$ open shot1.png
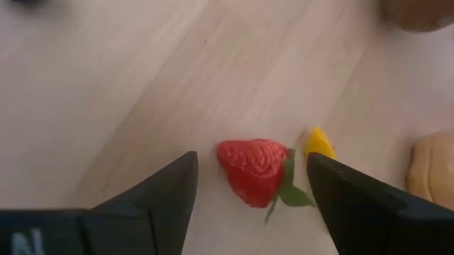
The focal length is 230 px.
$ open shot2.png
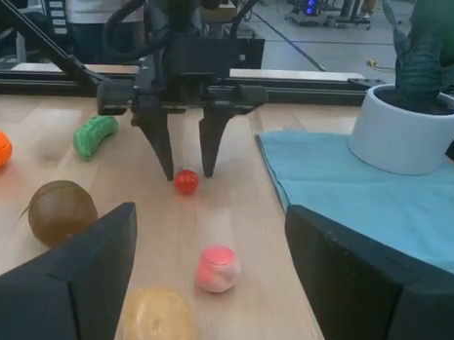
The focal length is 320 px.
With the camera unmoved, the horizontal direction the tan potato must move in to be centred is right.
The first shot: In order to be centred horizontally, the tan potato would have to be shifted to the left.
